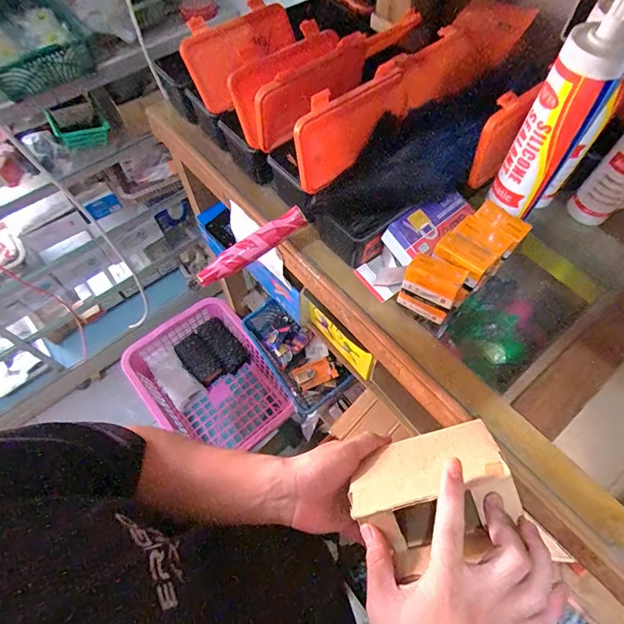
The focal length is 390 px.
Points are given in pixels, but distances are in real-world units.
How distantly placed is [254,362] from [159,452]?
75.1cm

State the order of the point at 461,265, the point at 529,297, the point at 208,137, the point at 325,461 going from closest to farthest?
the point at 325,461 → the point at 461,265 → the point at 208,137 → the point at 529,297

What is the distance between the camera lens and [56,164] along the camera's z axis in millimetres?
1075

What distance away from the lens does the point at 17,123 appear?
0.99m

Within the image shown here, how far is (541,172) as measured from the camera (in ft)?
1.14

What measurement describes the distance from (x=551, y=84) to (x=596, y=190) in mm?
201

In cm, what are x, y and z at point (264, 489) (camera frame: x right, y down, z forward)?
(-4.0, 15.1, 33.0)

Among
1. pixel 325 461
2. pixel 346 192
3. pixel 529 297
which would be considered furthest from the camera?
pixel 529 297

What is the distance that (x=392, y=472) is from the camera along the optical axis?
316mm

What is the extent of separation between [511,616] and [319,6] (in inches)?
32.47

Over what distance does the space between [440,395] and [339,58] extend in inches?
14.29

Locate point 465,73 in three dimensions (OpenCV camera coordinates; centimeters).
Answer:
(18.2, -28.2, 45.9)

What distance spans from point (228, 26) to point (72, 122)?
0.83m

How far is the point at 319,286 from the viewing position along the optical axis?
0.45 meters

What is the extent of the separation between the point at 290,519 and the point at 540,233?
557 millimetres

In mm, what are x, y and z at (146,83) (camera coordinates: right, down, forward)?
(-442, -612, 1039)

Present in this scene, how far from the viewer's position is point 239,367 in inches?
44.10

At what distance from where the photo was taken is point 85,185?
46.11 inches

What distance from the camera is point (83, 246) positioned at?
124.2 cm

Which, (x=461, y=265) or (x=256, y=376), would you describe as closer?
(x=461, y=265)

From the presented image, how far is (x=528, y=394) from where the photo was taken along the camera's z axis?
375mm

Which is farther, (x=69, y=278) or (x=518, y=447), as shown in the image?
(x=69, y=278)

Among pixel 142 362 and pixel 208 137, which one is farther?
pixel 142 362
